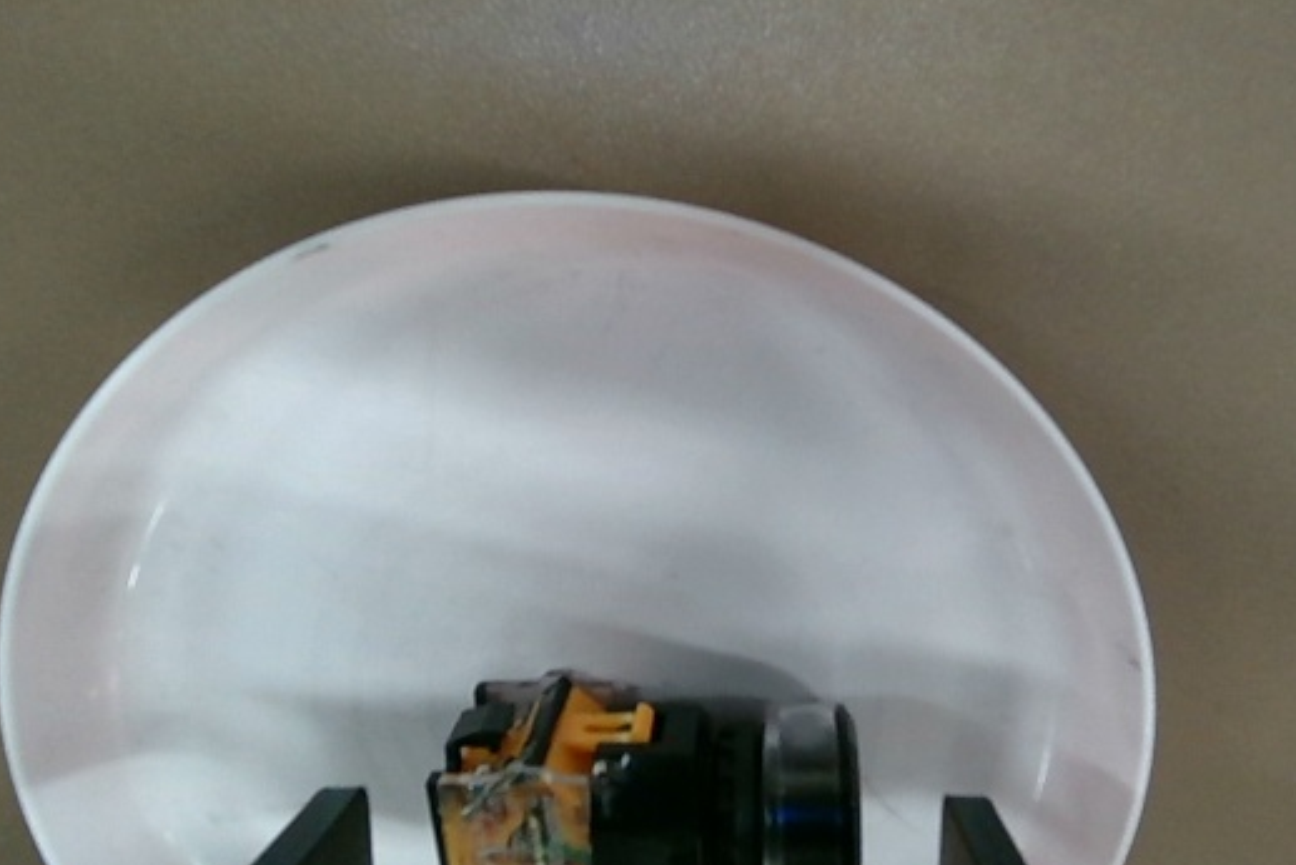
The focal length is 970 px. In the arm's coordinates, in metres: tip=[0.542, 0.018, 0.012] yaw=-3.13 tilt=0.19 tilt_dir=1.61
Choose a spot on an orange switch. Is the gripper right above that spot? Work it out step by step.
Orange switch: at (632, 811)
Spot straight below the gripper: (664, 818)
Gap right in the image ≈ -0.004 m
Gap up in the image ≈ 0.014 m
Image right, in the arm's axes = (cos(yaw), sin(yaw)) = (cos(-3.13), sin(-3.13)) = (-1.000, -0.012)
Image up, in the arm's axes = (-sin(yaw), cos(yaw)) = (0.012, -1.000)
Move = gap right * image right + gap up * image up = -0.004 * (-1.000, -0.012) + 0.014 * (0.012, -1.000) = (0.004, -0.014) m
New position = tip + move = (0.542, 0.018) + (0.004, -0.014) = (0.546, 0.004) m
Distance to move = sqrt(0.004^2 + (-0.014)^2) = 0.015 m
Lined up (within 0.02 m)? 0.015 < 0.02, so yes
